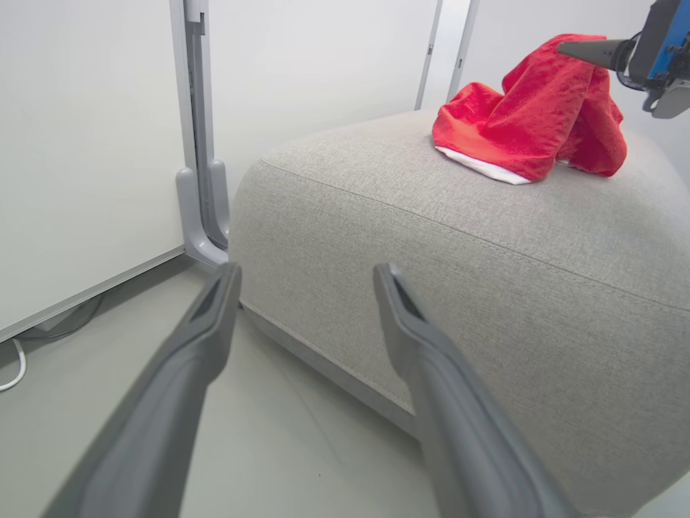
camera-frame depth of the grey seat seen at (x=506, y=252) 314mm
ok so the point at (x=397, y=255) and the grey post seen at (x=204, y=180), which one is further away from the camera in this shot The grey post seen at (x=204, y=180)
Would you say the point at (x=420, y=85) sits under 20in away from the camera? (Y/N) N
